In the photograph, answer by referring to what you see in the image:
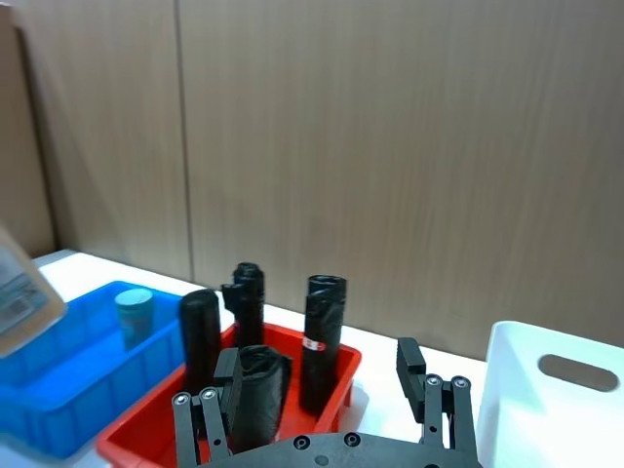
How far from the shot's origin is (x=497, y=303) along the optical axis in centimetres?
54.4

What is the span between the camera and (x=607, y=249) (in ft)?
1.541

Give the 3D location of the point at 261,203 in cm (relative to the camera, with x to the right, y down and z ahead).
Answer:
(-8.3, -5.4, 65.8)

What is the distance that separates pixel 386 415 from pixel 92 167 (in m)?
0.731

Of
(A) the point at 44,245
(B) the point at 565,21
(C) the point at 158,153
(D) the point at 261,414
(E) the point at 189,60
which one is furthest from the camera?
(A) the point at 44,245

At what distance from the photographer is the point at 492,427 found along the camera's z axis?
0.450 meters

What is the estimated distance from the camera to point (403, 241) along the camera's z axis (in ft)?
1.887

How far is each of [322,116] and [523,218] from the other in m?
0.313

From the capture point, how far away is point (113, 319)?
60.5cm

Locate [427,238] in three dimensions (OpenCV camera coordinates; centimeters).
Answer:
(17.1, 0.6, 56.0)

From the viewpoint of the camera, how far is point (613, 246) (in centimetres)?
46.6

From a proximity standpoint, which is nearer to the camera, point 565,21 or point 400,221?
point 565,21

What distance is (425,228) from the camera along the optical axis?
55.6cm

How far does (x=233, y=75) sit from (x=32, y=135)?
0.507 metres

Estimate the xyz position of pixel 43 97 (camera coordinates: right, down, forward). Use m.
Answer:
(-0.550, -0.284, 0.783)

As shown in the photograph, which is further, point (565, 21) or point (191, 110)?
point (191, 110)

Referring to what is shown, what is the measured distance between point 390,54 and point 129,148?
1.696 ft

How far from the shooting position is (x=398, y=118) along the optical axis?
20.84 inches

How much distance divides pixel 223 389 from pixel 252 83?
553 millimetres

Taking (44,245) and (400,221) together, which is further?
(44,245)

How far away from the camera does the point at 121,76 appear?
0.696m

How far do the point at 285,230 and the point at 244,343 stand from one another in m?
0.231

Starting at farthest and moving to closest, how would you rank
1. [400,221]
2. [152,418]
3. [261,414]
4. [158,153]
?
[158,153] → [400,221] → [152,418] → [261,414]
